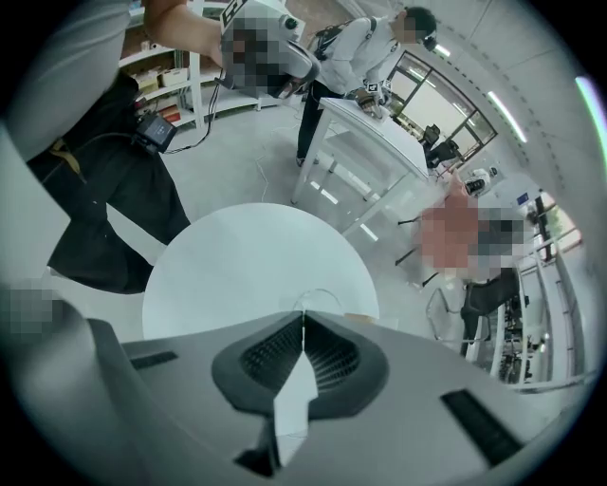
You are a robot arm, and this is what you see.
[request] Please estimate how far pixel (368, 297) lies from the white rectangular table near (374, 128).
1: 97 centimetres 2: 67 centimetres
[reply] 2: 67 centimetres
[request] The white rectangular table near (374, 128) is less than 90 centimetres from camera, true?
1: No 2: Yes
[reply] 2: Yes
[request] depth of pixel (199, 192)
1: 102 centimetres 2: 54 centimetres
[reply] 1: 102 centimetres
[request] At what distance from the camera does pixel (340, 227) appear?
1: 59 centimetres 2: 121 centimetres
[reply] 2: 121 centimetres
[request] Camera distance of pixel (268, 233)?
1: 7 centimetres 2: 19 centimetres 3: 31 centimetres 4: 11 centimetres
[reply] 3: 31 centimetres
